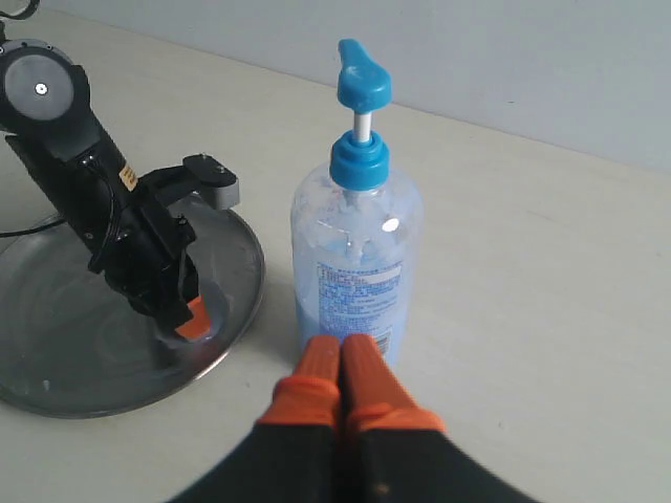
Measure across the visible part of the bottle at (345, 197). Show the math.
True size: about 8.2 cm
Edge pixels: (297, 189), (422, 210)
Size in the image = sqrt((422 - 297)^2 + (210 - 189)^2) = 127 px
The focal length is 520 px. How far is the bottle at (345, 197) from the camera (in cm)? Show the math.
Distance from the camera = focal length * true size / size in the image = 520 * 8.2 / 127 = 33.6 cm
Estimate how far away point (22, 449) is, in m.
0.393
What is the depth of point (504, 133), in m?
0.679
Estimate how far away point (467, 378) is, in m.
0.437
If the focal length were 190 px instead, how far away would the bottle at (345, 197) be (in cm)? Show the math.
Distance from the camera = focal length * true size / size in the image = 190 * 8.2 / 127 = 12.3 cm
